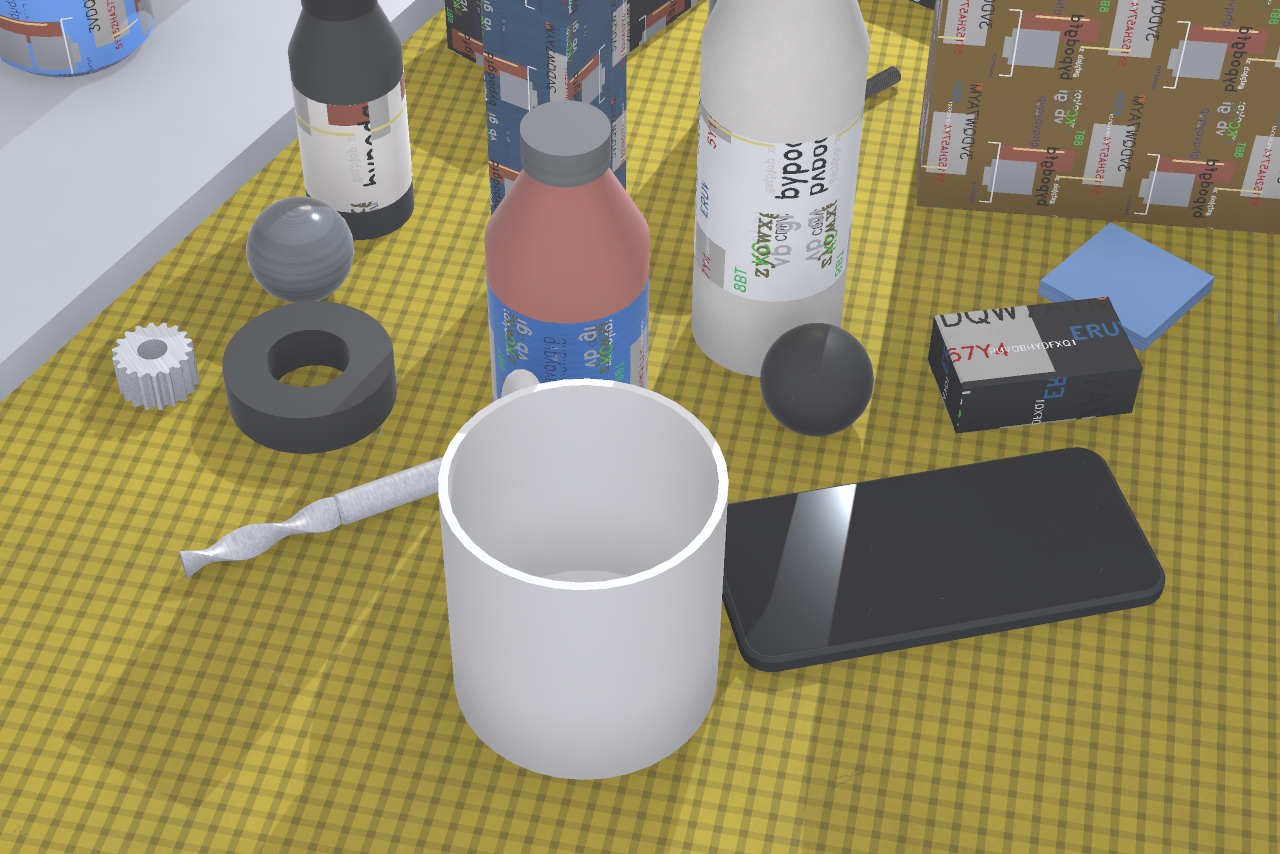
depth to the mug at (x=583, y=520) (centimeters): 74.6
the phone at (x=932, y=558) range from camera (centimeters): 76.5
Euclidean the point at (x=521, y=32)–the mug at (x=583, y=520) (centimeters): 18.2
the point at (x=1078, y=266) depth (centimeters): 87.9
